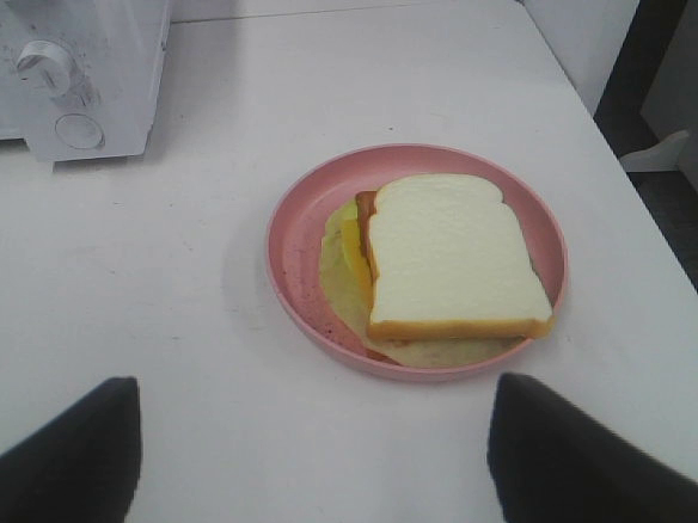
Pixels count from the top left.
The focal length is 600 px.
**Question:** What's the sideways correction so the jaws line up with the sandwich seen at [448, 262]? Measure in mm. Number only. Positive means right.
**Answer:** 91

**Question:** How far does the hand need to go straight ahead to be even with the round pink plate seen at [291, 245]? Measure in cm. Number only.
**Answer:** 32.9

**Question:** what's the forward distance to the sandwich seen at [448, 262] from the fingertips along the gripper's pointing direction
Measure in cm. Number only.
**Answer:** 25.6

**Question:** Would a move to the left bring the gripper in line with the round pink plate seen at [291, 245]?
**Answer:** Yes.

